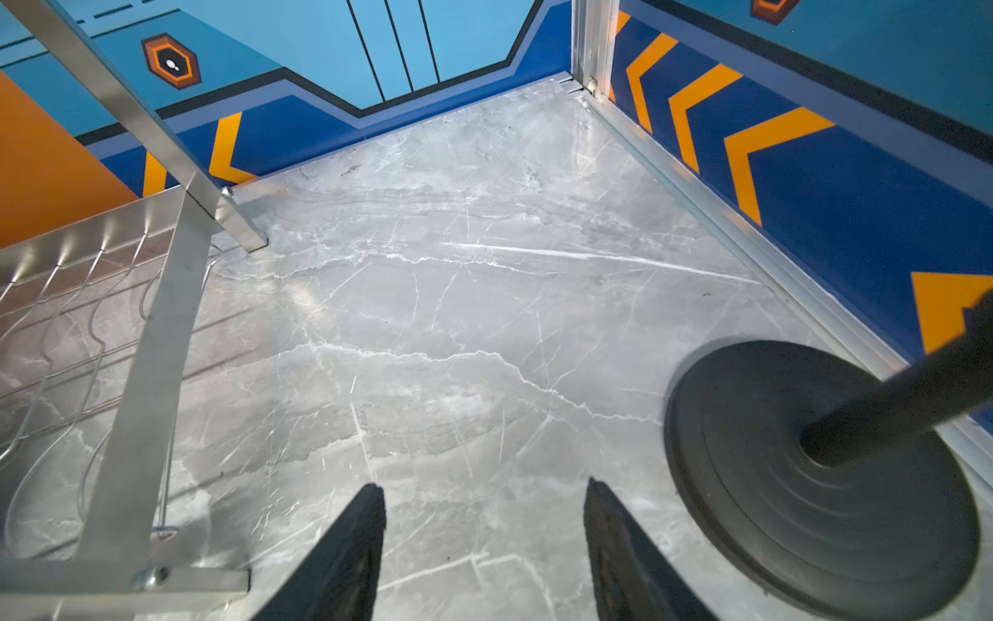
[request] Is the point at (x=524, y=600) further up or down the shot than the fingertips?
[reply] down
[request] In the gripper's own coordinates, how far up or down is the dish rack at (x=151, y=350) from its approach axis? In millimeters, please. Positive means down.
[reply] 27
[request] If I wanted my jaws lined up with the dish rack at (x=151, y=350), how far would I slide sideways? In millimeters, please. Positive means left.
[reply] 199
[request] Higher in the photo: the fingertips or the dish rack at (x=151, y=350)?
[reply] the dish rack at (x=151, y=350)
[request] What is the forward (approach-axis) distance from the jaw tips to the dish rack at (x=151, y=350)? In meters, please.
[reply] 0.108
